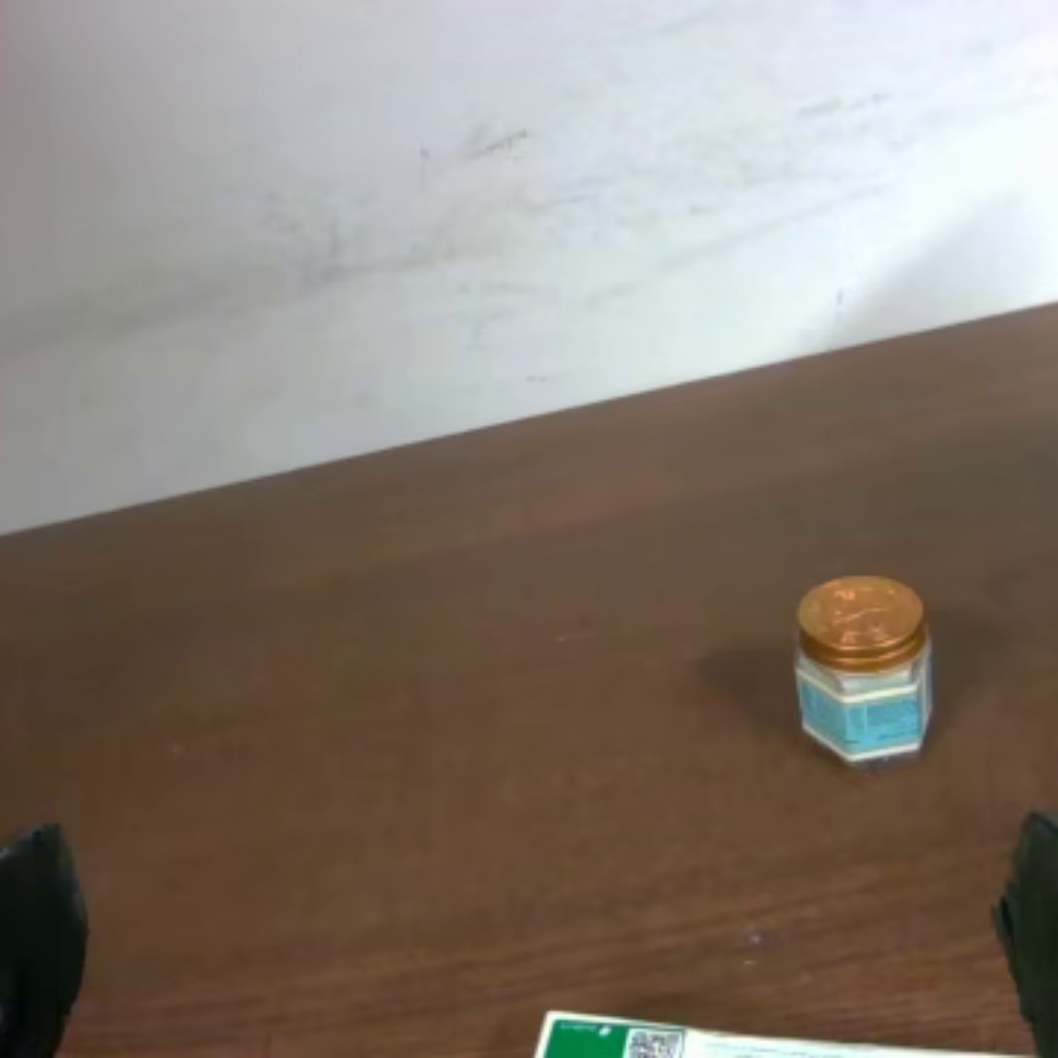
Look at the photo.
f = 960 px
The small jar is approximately 4 centimetres in width.
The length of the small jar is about 6 centimetres.
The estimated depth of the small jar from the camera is 30 centimetres.
